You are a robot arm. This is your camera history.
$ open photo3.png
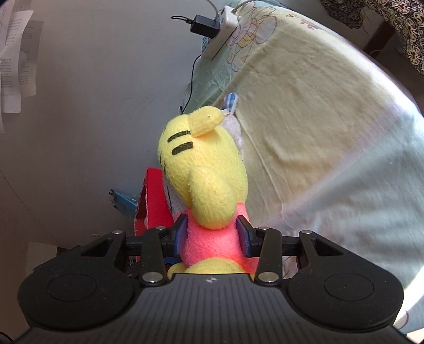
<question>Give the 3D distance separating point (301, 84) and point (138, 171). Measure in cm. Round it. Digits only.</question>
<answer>101</answer>
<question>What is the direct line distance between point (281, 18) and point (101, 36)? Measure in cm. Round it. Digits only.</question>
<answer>57</answer>
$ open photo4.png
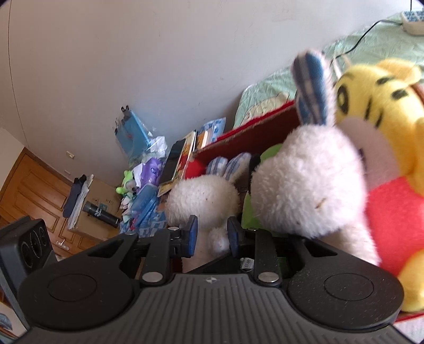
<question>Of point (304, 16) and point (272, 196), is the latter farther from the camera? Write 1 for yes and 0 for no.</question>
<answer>0</answer>
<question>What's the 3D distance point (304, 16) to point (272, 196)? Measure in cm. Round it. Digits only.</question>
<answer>54</answer>
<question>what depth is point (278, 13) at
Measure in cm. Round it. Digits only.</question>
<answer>37</answer>
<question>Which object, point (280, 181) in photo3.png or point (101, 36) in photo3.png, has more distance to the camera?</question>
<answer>point (101, 36) in photo3.png</answer>
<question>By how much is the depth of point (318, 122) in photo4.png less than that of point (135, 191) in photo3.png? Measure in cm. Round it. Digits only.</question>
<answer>111</answer>
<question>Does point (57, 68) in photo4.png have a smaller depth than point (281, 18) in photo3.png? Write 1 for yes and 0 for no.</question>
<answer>0</answer>
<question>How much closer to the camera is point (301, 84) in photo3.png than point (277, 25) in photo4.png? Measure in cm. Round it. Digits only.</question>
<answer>20</answer>
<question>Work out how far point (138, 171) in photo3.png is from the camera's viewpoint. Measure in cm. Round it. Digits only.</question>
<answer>107</answer>
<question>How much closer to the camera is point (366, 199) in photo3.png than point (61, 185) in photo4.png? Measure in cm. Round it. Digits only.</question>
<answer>182</answer>
